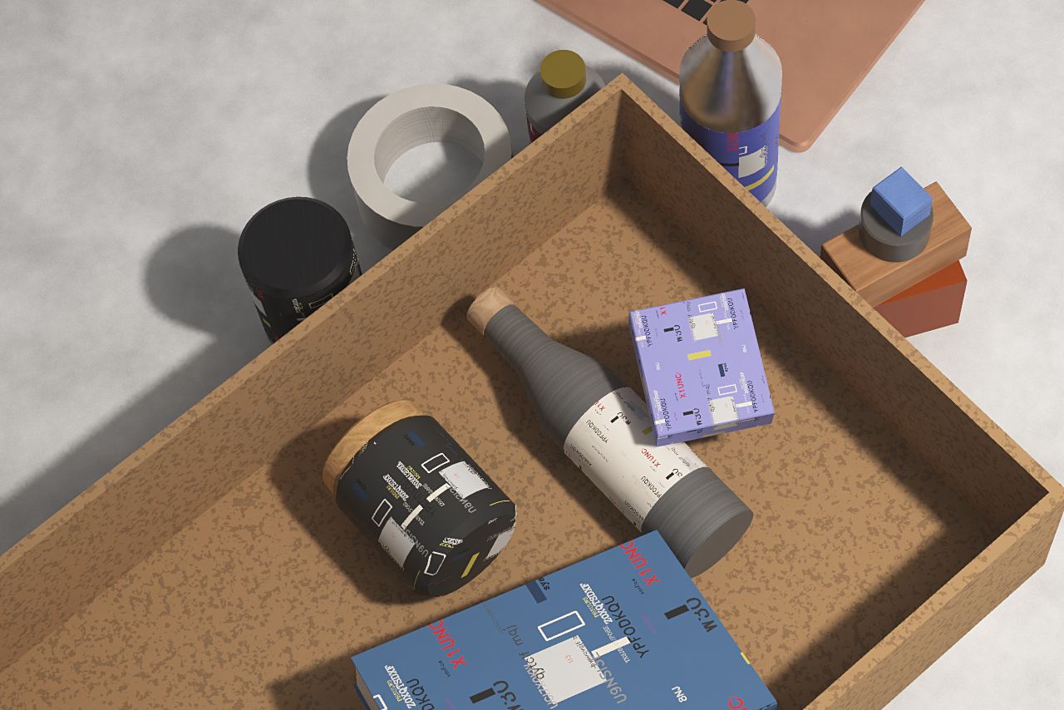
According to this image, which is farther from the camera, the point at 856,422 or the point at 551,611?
the point at 856,422

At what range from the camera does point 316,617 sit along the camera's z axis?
153.1cm

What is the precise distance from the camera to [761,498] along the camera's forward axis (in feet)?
5.070

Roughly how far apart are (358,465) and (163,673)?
18.8cm

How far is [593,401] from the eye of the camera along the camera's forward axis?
1517 mm

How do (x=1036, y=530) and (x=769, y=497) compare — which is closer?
(x=1036, y=530)

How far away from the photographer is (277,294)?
1.516m

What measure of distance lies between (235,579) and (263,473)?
76mm

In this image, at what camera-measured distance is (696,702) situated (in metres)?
1.407

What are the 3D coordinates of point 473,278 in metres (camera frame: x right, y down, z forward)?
(-0.039, -0.051, 1.599)

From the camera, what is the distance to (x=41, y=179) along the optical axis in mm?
1690

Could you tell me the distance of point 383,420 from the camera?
150.1 centimetres

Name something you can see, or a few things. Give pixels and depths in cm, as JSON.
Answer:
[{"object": "jar", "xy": [419, 498], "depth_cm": 147.2}, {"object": "can", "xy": [295, 261], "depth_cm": 152.2}]

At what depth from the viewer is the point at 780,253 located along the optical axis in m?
1.511

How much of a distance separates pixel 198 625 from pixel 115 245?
11.50 inches

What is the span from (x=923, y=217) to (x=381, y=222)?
1.215 ft

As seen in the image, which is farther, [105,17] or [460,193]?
[105,17]

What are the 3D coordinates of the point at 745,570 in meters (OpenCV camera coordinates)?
(0.137, 0.138, 1.525)
